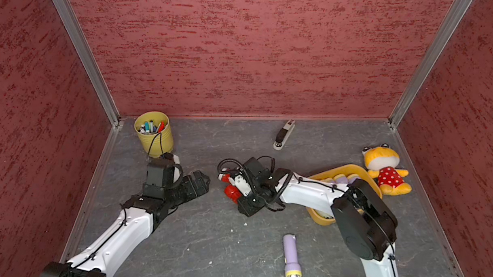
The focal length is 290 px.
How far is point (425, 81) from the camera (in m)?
1.08
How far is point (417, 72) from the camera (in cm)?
106.6
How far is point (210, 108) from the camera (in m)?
1.23
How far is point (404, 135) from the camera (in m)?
1.22
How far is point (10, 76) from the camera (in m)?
0.71
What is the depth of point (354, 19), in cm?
92.8
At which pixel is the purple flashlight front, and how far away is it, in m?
(293, 269), 0.820 m
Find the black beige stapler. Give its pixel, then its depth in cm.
(283, 135), 111.6 cm
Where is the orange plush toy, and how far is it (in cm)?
(381, 161), 103.5 cm
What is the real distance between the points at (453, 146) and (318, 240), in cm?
52.4
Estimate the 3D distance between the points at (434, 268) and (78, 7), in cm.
133.2
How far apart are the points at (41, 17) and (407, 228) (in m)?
1.26
